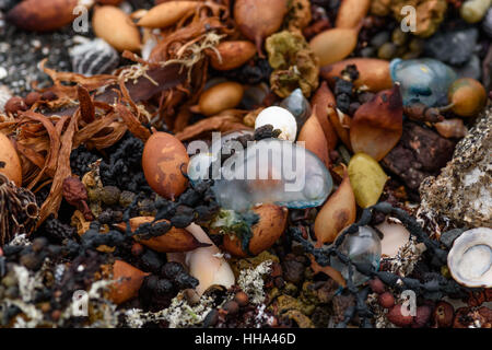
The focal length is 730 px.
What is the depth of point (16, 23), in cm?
34.6
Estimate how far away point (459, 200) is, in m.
0.28
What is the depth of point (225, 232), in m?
0.27
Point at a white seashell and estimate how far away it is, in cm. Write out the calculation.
Location: (208, 263)
Endpoints: (190, 224), (218, 284)
Size in pixels = √((218 - 190)² + (284 - 224)²) = 66 px
Physical size ≈ 2.4 cm
Depth = focal length × physical size / size in pixels = 730 × 2.4 / 66 = 26.5 cm
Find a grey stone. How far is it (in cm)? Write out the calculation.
Location: (453, 46)
Endpoints: (425, 51), (476, 41)
Size in pixels = √((476 - 425)² + (51 - 41)²) = 52 px
Physical size ≈ 2.3 cm
Depth = focal length × physical size / size in pixels = 730 × 2.3 / 52 = 32.3 cm
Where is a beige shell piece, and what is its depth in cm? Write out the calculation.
Location: (393, 237)
Endpoints: (389, 256), (395, 223)
Size in pixels = √((395 - 389)² + (256 - 223)²) = 34 px
Physical size ≈ 1.3 cm
Depth = focal length × physical size / size in pixels = 730 × 1.3 / 34 = 27.9 cm
